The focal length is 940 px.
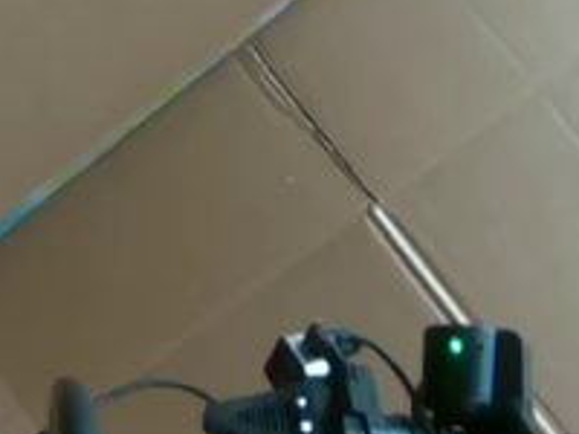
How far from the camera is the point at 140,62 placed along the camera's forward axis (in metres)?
0.72

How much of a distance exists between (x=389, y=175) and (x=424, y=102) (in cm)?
7.9

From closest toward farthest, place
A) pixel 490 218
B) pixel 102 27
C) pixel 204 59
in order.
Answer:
1. pixel 102 27
2. pixel 204 59
3. pixel 490 218

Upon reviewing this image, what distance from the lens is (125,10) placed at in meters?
0.54

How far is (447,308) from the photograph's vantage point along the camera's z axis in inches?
39.17

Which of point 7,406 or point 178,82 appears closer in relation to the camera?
point 178,82

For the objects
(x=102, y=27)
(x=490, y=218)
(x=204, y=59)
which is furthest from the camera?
(x=490, y=218)

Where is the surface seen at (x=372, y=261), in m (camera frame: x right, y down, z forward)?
(0.078, 0.046, 0.995)

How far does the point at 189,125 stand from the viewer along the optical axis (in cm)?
99.5

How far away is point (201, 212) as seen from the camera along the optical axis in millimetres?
1002

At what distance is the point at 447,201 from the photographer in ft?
3.24

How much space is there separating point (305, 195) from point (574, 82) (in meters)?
0.27

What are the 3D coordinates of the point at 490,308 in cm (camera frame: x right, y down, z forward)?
(19.2, 9.0, 99.3)

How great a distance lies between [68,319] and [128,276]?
86mm

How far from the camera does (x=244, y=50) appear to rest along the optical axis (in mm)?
985

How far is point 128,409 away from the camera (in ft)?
3.36

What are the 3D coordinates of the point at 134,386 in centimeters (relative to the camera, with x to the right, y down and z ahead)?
(-16.9, 18.4, 101.2)

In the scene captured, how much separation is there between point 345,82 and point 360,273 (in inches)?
7.66

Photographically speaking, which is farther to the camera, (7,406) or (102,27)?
(7,406)

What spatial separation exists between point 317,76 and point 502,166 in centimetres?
20.0

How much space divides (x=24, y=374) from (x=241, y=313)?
25.7 cm

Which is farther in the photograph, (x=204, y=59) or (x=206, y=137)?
(x=206, y=137)

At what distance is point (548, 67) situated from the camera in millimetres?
971
